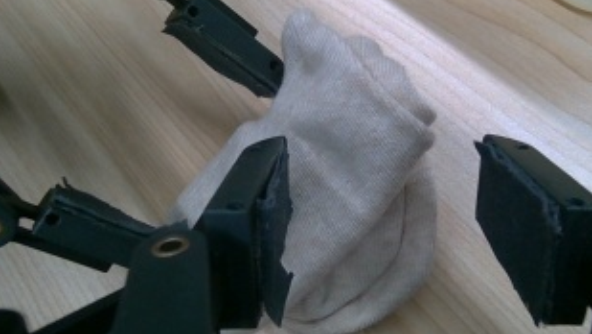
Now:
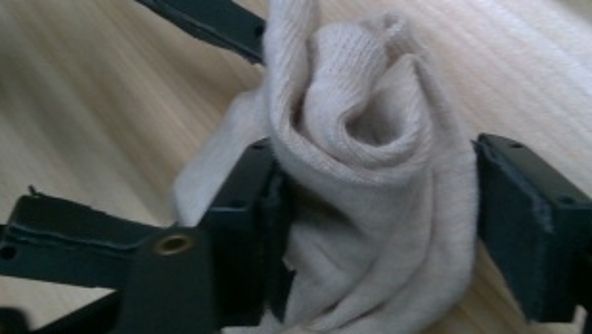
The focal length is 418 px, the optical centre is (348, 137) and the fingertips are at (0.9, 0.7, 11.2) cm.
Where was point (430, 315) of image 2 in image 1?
[399, 299]
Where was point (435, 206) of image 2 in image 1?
[406, 211]
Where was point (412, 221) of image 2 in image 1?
[388, 224]
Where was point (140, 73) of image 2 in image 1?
[146, 109]
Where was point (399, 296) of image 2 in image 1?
[375, 286]
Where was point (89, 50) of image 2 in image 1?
[100, 89]
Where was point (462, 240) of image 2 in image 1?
[427, 235]
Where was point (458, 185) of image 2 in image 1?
[424, 193]
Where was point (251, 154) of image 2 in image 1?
[251, 157]
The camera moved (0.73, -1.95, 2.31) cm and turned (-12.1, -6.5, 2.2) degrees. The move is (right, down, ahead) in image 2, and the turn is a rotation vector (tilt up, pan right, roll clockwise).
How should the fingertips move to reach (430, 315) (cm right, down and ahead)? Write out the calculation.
Same point in image 1: (399, 299)
Lens distortion: small
Corrected for the turn = (399, 299) rotated by (12.1, 6.5, -2.2) degrees = (448, 203)
Disparity in y = 203 − 315 = -112 px
Pixels from centre = 203 − 137 = 66 px
Depth = (focal length × move down − pixels from centre × move ahead) ÷ disparity = (418 × (-1.95) − 66 × 2.31) ÷ (-112) = (-815.1 − 152.46) ÷ (-112) = -967.56 ÷ (-112) = 8.6 cm
Right of the camera = (x − centre x) × depth ÷ focal length = (430 − 348) × 8.6 ÷ 418 = 1.7 cm
Down from the camera = (y − centre y) × depth ÷ focal length = (315 − 137) × 8.6 ÷ 418 = 3.7 cm
Offset = (right, down, depth) − fingertips = (1.7, 3.7, 8.6) − (0.9, 0.7, 11.2) = (0.8, 3.0, -2.6) cm
Between the fingers? no
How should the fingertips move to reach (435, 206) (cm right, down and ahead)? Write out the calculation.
Same point in image 1: (406, 211)
Lens distortion: small
Corrected for the turn = (406, 211) rotated by (12.1, 6.5, -2.2) degrees = (455, 119)
Disparity in y = 119 − 206 = -87 px
Pixels from centre = 119 − 137 = -18 px
Depth = (focal length × move down − pixels from centre × move ahead) ÷ disparity = (418 × (-1.95) − (-18) × 2.31) ÷ (-87) = (-815.1 − (-41.58)) ÷ (-87) = -773.52 ÷ (-87) = 8.9 cm
Right of the camera = (x − centre x) × depth ÷ focal length = (435 − 348) × 8.9 ÷ 418 = 1.9 cm
Down from the camera = (y − centre y) × depth ÷ focal length = (206 − 137) × 8.9 ÷ 418 = 1.5 cm
Offset = (right, down, depth) − fingertips = (1.9, 1.5, 8.9) − (0.9, 0.7, 11.2) = (1.0, 0.8, -2.3) cm
Between the fingers? yes
